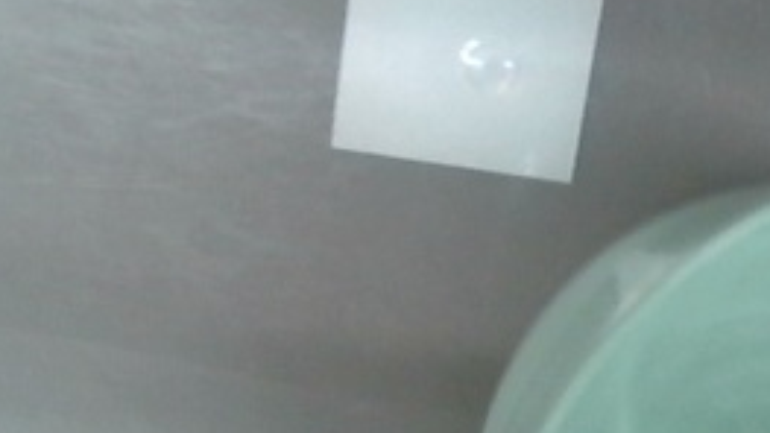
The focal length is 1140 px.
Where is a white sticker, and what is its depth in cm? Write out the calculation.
Pixel: (464, 71)
Opposite edges: (345, 50), (588, 89)
Span in pixels = sqrt((588 - 345)**2 + (89 - 50)**2) = 246 px
Real span ~ 4.5 cm
Depth = focal length * real span / span in pixels = 1140 * 4.5 / 246 = 20.9 cm
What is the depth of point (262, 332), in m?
0.220
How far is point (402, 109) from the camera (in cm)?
21.0
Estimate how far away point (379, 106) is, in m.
0.210
